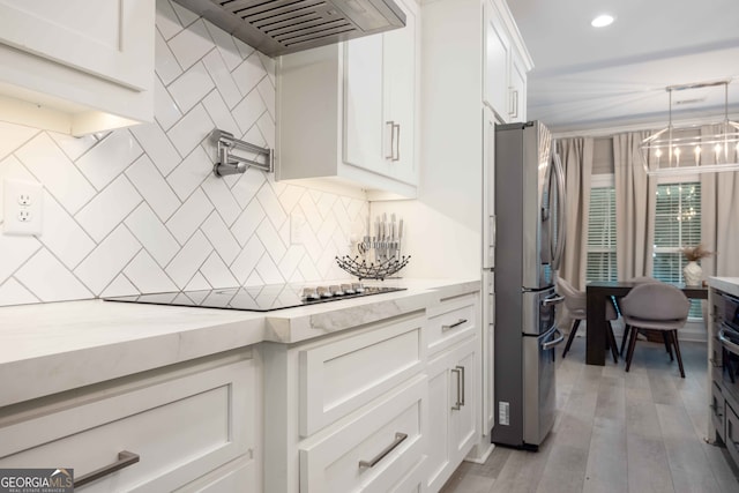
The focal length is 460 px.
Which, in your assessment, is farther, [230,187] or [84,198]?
[230,187]

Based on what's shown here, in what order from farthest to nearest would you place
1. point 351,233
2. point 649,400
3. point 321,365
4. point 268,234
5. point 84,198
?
point 649,400, point 351,233, point 268,234, point 84,198, point 321,365

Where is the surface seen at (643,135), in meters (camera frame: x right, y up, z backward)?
(3.30, 1.33, -5.59)

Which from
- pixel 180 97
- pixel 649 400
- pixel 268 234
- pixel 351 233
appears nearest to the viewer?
pixel 180 97

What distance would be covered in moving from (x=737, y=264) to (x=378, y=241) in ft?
16.1

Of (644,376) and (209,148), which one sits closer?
(209,148)

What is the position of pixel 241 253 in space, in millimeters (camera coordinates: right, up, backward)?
(-460, -25, -1676)

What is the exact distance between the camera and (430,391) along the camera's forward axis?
171cm

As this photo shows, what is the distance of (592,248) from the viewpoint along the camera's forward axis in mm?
5922

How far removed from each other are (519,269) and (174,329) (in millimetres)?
1966

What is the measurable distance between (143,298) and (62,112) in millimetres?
504

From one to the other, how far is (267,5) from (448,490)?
1.98 m

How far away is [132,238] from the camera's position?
4.32 feet

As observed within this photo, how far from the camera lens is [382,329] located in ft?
4.25

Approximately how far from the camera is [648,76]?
4215 mm

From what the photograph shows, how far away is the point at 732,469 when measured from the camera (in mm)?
2176

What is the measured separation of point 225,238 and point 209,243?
7 cm

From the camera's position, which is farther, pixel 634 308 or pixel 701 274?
pixel 701 274

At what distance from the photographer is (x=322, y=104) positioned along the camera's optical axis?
172 cm

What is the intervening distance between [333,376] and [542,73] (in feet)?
12.9

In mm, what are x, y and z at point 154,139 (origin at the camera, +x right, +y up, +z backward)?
(-641, 319, -1382)

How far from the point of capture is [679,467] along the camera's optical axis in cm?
221

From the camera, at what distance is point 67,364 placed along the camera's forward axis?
23.3 inches
